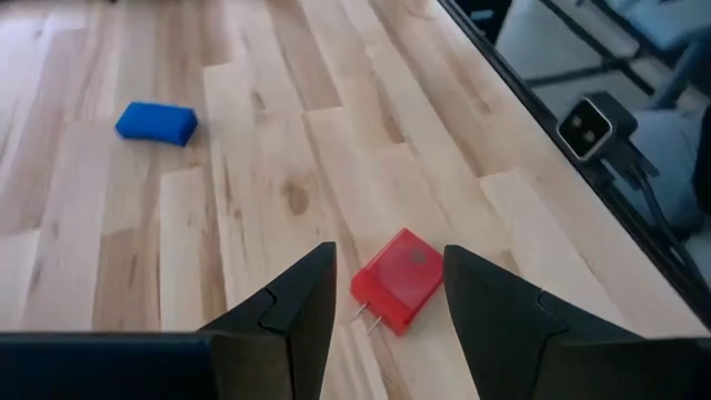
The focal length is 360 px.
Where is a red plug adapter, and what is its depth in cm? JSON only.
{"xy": [393, 285], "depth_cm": 23.2}
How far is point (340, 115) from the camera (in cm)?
35.7
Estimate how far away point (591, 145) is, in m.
0.31
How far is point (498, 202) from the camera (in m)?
0.30
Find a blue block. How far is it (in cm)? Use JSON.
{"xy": [159, 122], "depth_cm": 32.1}
